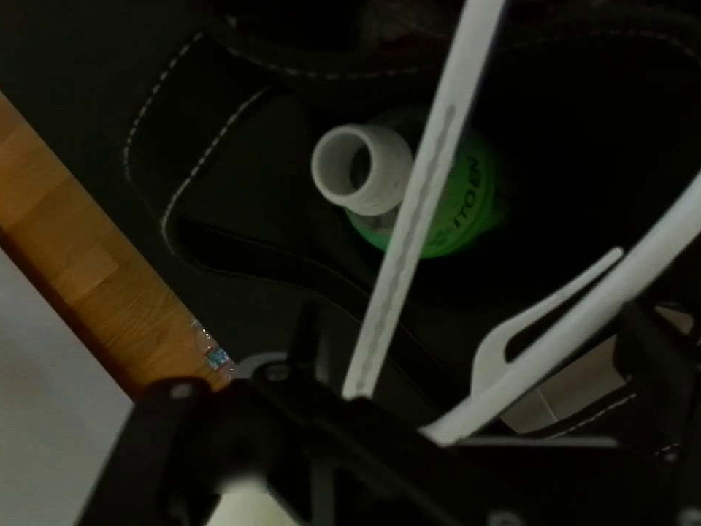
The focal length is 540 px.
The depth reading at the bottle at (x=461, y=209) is 0.203 m.
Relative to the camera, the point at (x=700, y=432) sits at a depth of 0.088 m.
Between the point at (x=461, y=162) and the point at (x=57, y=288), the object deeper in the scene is the point at (x=57, y=288).
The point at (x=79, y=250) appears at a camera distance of 0.969 m.
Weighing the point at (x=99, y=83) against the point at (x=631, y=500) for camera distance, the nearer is the point at (x=631, y=500).
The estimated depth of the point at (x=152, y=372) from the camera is 1.002 m.
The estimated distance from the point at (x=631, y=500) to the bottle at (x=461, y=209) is 0.134 m.
